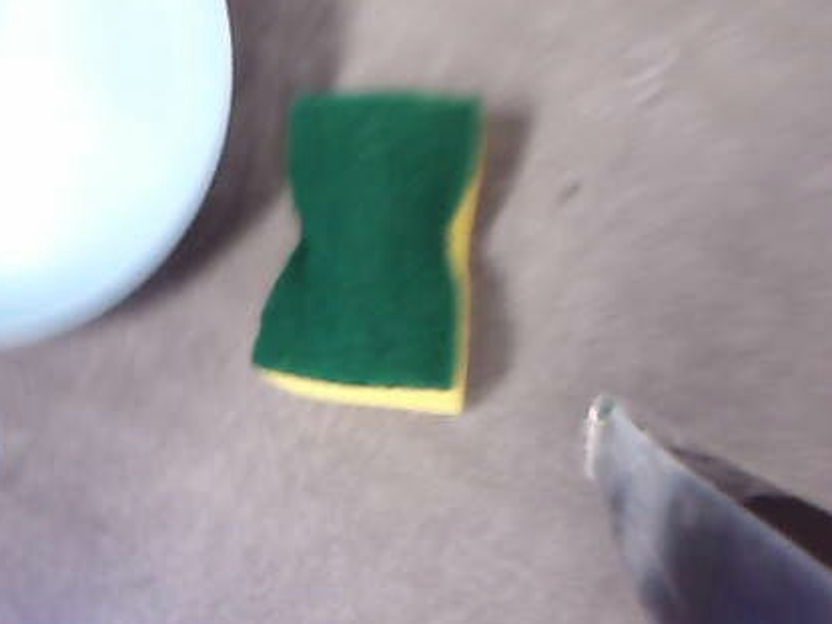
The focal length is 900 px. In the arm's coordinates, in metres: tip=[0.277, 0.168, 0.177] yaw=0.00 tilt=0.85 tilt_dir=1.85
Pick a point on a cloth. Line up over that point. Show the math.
Cloth: at (373, 249)
Spot straight below the gripper: (448, 555)
Error right in the picture: about -0.013 m
Error up in the picture: about 0.089 m
Picture right, in the arm's axes = (cos(yaw), sin(yaw)) = (cos(0.00), sin(0.00)) = (1.000, 0.000)
Picture up, in the arm's axes = (-sin(yaw), cos(yaw)) = (0.000, 1.000)
Move = error right * picture right + error up * picture up = -0.013 * (1.000, 0.000) + 0.089 * (0.000, 1.000) = (-0.013, 0.089) m
Target = tip + move = (0.277, 0.168) + (-0.013, 0.089) = (0.264, 0.257) m
Distance to move = sqrt((-0.013)^2 + 0.089^2) = 0.090 m
Already lined up (within 0.02 m)? 0.090 >= 0.02, so no
